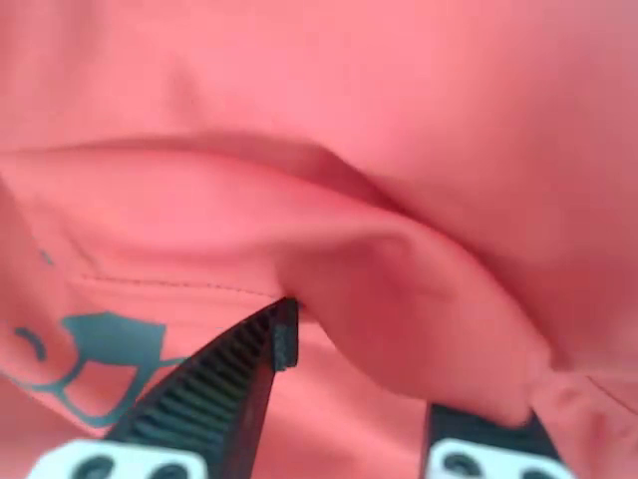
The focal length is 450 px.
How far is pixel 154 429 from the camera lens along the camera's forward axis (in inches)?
3.26

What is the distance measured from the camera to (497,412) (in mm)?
93

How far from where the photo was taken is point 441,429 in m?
0.085

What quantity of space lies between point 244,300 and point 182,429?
0.050m

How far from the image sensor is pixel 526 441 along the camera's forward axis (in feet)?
0.275

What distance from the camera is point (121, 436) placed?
0.264 feet

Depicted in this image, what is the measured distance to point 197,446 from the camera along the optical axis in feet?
0.268

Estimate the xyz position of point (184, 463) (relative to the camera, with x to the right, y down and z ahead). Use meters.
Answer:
(-0.024, 0.037, 0.075)

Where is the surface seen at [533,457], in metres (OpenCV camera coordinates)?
(0.037, 0.039, 0.080)

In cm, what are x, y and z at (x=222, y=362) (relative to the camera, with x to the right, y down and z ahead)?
(-2.4, 2.8, 10.1)

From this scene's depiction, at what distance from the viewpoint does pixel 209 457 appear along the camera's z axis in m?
0.080

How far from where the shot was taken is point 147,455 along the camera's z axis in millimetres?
76

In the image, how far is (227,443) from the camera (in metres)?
0.082

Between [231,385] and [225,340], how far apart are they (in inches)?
0.55
